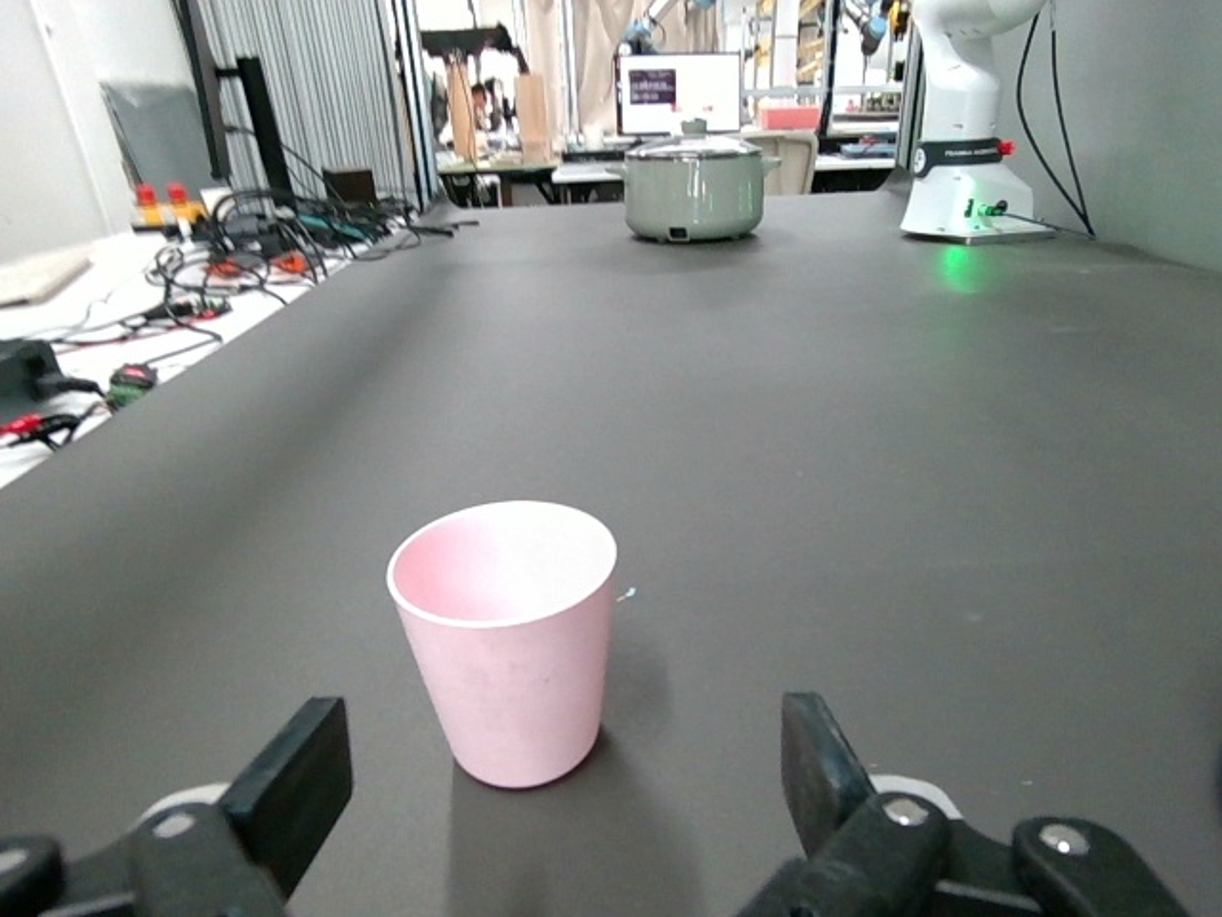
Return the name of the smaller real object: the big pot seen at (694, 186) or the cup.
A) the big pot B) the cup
B) the cup
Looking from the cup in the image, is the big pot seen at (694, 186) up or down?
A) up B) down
A) up
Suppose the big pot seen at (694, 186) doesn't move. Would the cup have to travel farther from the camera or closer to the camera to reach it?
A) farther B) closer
A) farther
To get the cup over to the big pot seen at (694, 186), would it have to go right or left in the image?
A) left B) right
B) right
